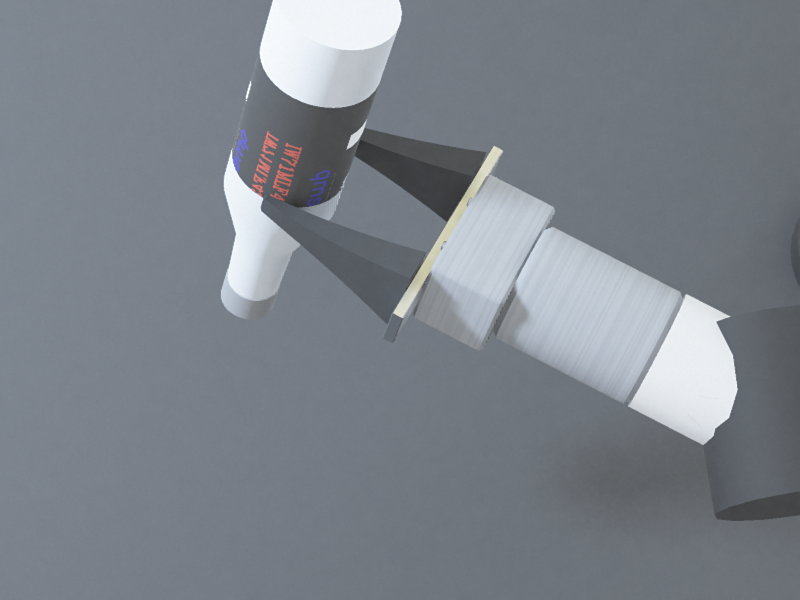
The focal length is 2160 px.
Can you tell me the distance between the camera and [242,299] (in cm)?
116.7

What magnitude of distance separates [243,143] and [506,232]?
0.453 feet

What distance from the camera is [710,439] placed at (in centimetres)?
106.4

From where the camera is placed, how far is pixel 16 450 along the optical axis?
4.599ft

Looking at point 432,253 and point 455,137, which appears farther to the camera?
point 455,137

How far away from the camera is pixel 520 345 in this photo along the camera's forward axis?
1.08 metres

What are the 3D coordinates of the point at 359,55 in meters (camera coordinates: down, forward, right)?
(-0.113, 1.000, -0.019)

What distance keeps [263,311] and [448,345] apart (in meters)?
0.27

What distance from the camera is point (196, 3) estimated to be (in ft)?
4.86

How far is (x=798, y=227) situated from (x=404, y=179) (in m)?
0.39

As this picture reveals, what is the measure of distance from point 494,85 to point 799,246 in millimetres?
233

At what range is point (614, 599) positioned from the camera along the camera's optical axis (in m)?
1.38

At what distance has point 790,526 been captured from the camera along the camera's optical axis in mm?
1389

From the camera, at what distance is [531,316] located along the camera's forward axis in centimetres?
106.1

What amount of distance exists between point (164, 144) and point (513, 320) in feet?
1.51

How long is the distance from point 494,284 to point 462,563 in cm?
37.2

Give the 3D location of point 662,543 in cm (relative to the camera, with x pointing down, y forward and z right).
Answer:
(15.6, 138.6, 16.8)

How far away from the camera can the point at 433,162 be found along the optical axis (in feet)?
3.62

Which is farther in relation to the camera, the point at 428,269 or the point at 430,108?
the point at 430,108

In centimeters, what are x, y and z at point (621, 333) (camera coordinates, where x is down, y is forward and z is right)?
(1.6, 105.4, 10.8)

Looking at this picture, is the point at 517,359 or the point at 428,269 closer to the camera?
the point at 428,269
